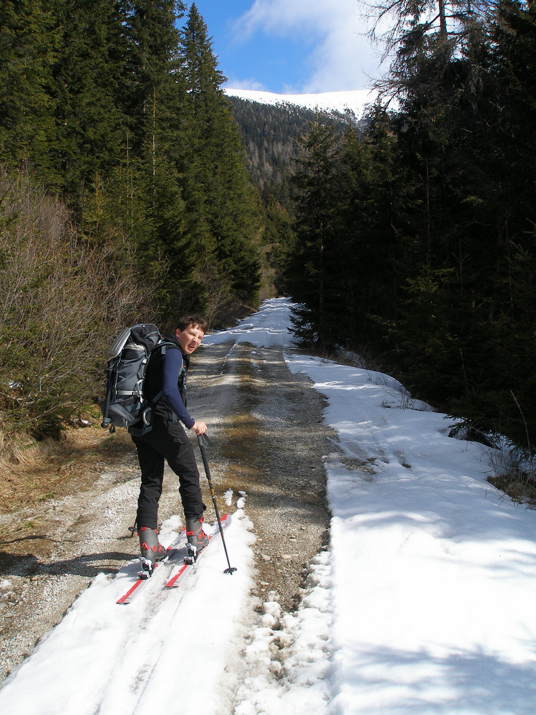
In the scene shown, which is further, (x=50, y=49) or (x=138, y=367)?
(x=50, y=49)

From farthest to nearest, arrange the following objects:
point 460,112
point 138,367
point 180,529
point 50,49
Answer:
point 50,49
point 460,112
point 180,529
point 138,367

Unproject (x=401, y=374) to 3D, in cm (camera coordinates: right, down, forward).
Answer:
(353, 45, 1109)

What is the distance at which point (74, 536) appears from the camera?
407 centimetres

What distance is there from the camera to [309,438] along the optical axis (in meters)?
6.96

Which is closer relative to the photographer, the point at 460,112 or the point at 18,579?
the point at 18,579

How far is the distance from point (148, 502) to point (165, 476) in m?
2.02

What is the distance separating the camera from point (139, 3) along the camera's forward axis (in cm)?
1958

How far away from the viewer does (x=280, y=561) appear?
3.74 meters

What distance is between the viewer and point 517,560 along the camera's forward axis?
3412 millimetres

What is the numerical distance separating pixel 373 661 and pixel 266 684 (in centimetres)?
66

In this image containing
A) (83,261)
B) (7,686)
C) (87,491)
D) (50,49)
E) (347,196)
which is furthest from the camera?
(347,196)

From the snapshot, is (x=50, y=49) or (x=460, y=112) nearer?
(x=460, y=112)

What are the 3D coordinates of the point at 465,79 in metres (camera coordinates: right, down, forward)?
(6.17, -8.67, 13.03)

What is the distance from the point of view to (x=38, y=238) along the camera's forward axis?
764 cm

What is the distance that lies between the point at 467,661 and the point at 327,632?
2.79 feet

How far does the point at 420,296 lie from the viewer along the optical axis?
440 inches

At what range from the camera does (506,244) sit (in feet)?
33.7

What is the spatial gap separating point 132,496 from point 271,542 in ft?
5.97

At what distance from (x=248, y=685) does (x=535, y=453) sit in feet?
16.1

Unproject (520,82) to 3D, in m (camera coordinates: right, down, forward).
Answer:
(5.83, -6.34, 9.64)

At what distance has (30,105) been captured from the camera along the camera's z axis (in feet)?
44.7

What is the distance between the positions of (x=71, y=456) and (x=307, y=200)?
18251mm
